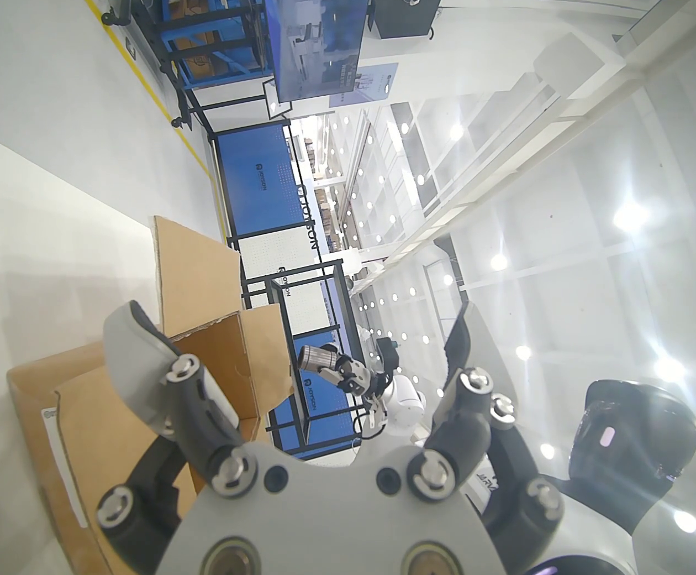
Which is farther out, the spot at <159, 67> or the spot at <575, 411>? the spot at <575, 411>
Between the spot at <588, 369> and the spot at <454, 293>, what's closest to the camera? the spot at <588, 369>
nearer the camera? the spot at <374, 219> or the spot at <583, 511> the spot at <583, 511>
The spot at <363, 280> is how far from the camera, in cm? 657 centimeters
